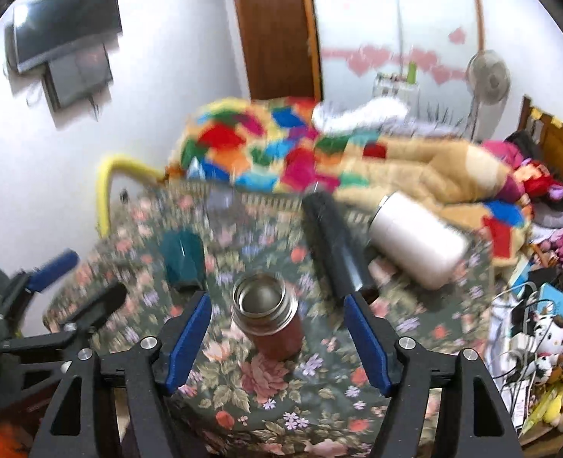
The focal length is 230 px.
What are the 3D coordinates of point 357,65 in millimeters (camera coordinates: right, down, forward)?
(645, -1384, 1570)

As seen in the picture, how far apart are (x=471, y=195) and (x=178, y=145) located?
104.1 cm

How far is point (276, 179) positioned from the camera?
2.209ft

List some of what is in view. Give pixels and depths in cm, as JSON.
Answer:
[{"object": "white bottle", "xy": [416, 240], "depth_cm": 26.5}, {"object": "patchwork quilt", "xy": [252, 144], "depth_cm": 81.2}]

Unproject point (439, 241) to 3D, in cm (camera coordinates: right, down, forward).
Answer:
(19.7, 1.4, 24.5)

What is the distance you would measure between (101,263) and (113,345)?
265 millimetres

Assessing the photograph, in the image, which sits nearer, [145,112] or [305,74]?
[145,112]

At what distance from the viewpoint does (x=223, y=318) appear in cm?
30.1

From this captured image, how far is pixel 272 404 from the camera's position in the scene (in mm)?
214

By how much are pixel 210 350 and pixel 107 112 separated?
1429mm

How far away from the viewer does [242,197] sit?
1.981 feet

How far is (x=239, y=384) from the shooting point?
0.233 m

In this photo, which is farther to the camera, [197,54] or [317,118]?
[197,54]

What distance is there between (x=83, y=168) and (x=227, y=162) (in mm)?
915

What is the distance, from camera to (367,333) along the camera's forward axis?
0.086 metres

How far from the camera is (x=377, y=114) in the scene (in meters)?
0.819

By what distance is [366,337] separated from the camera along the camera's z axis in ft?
0.286

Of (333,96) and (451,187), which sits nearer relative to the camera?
(451,187)
